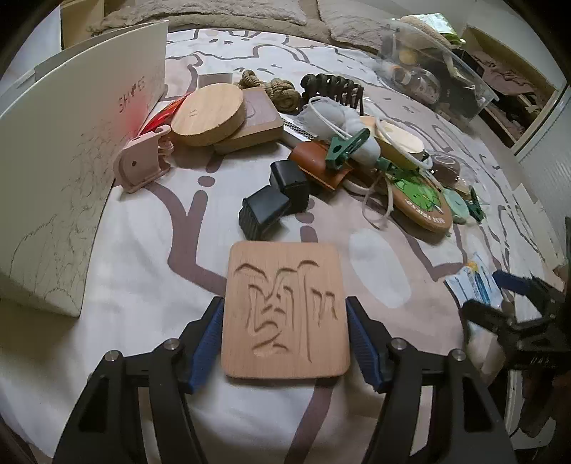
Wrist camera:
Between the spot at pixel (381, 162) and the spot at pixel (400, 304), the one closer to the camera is the spot at pixel (400, 304).
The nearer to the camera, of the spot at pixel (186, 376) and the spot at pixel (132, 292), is the spot at pixel (186, 376).
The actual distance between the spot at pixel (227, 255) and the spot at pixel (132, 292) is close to 2.5 inches.
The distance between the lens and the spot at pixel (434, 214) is 6.6 inches.
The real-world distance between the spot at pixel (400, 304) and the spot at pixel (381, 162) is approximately 4.4 inches.
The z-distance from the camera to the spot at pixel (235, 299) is 4.2 inches.
